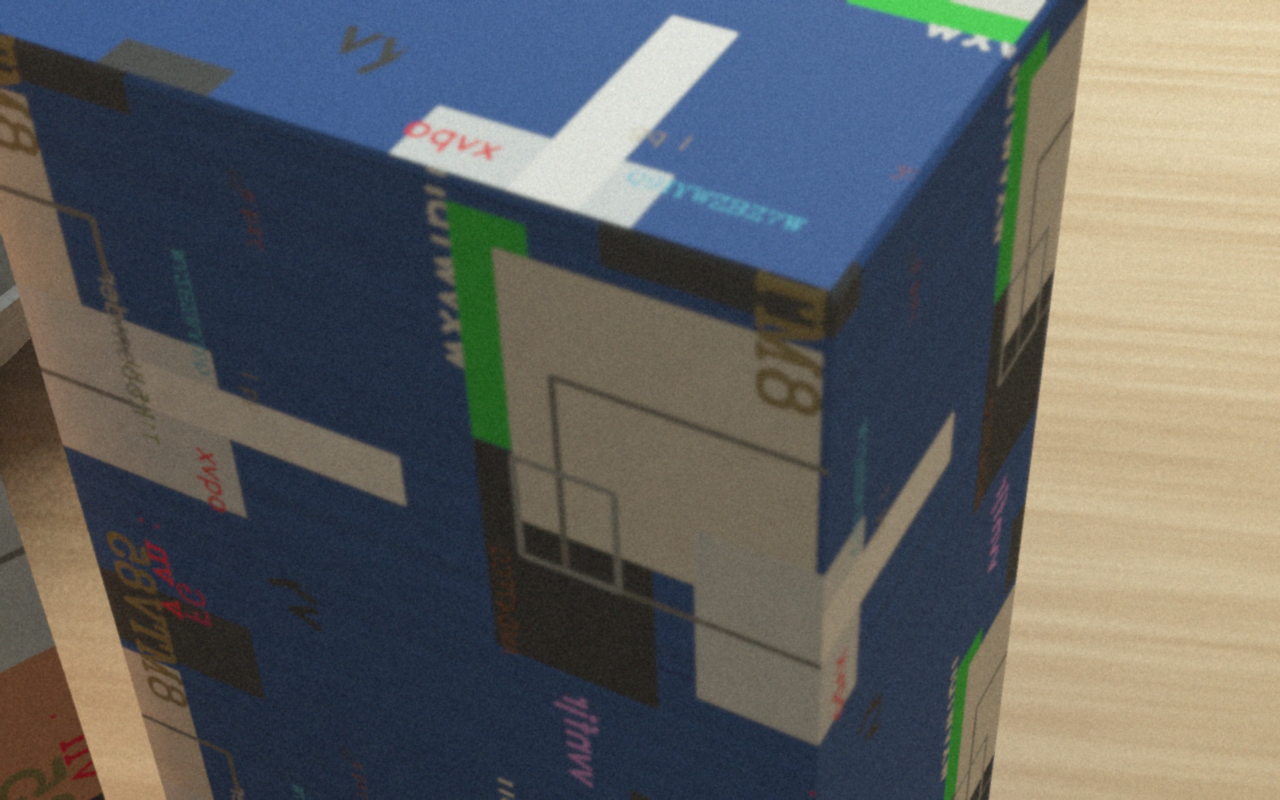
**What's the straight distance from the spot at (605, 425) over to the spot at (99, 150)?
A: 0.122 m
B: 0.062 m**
B

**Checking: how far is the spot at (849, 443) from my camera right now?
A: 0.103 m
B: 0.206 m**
B

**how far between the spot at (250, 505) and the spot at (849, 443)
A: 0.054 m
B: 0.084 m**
B

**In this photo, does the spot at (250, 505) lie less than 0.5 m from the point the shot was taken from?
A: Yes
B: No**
A

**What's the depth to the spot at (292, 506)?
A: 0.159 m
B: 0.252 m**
B

